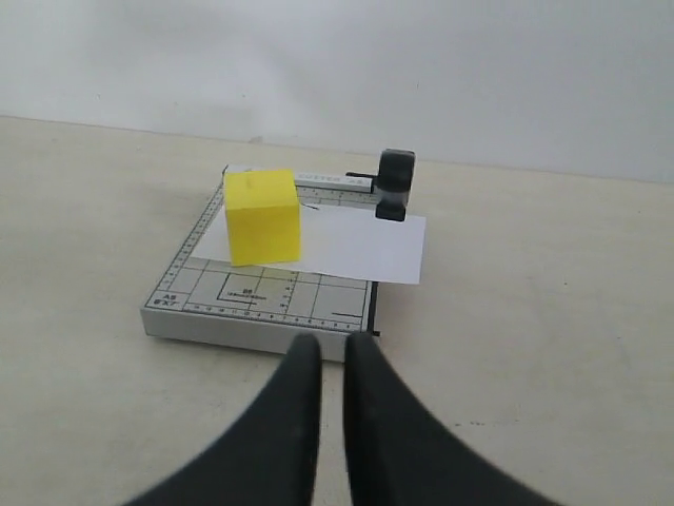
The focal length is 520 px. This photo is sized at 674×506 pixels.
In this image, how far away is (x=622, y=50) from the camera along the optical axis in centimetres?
56.6

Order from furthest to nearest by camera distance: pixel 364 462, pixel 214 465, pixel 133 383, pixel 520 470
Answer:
pixel 133 383, pixel 520 470, pixel 364 462, pixel 214 465

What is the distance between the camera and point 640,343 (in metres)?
0.440

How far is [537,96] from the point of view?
0.612 metres

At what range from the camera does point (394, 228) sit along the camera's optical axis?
49.8cm

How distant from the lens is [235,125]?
70.7 cm

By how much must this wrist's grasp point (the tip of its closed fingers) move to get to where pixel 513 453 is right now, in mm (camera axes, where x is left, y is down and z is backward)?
(-122, 120, -238)

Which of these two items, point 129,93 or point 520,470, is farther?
point 129,93

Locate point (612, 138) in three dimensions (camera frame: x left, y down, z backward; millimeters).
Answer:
(-331, -110, -627)

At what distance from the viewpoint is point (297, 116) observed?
0.682 metres

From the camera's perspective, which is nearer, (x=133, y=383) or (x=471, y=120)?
(x=133, y=383)

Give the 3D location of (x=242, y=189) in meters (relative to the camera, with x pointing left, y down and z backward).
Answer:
(0.079, -0.035, -0.439)

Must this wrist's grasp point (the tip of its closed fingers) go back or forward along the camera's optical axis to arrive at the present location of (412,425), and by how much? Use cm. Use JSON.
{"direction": "back", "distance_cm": 4.1}

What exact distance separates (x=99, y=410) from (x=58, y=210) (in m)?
0.286

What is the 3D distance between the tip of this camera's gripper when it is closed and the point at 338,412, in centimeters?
27.8

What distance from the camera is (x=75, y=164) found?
657 mm

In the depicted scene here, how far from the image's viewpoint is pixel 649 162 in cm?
63.7

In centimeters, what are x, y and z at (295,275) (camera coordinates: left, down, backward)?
(3.4, 3.8, -44.2)

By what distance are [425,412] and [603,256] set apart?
516 mm

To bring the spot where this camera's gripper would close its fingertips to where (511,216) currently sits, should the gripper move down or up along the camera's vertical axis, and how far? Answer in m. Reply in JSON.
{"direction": "up", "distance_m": 0.048}

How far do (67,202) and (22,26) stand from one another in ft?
0.867

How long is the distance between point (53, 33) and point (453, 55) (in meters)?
0.505

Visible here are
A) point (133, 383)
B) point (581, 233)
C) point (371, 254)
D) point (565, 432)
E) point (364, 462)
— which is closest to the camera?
point (364, 462)

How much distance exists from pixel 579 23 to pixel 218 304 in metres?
0.472

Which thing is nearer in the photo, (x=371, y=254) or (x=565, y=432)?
(x=565, y=432)

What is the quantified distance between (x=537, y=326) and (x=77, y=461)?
368 mm

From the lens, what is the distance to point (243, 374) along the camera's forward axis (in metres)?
0.404
